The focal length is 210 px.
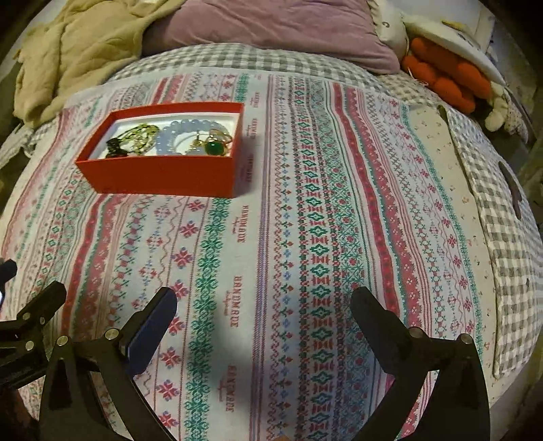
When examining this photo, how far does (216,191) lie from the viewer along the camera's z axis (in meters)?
0.201

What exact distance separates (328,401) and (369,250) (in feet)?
0.475

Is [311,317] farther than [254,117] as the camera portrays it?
No

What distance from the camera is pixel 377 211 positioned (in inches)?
8.37

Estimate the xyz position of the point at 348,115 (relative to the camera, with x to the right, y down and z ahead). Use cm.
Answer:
(13.9, -19.5, 29.7)

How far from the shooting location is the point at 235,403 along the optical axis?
4.65 inches

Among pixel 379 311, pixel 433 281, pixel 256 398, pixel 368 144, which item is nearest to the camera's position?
pixel 379 311

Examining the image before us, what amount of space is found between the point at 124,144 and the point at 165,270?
157mm

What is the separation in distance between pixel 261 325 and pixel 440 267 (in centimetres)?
21.1

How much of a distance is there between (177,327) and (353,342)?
14.6cm

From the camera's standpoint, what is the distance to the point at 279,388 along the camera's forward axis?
12.5 cm

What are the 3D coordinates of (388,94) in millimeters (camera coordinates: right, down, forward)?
(295, -328, 360)

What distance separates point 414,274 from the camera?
6.89 inches

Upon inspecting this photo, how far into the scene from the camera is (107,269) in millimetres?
155

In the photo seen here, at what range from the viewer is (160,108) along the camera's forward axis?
19.7cm

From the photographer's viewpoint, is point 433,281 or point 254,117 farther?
point 254,117

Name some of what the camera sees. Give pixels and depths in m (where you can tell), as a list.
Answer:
- pale blue bead bracelet [183, 134]
- grey checked sheet [257, 59]: 0.328 m
- striped patterned cloth [305, 237]: 0.189 m
- green stone [214, 146]: 0.175 m
- purple pillow [271, 24]

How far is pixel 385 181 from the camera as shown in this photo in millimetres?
235
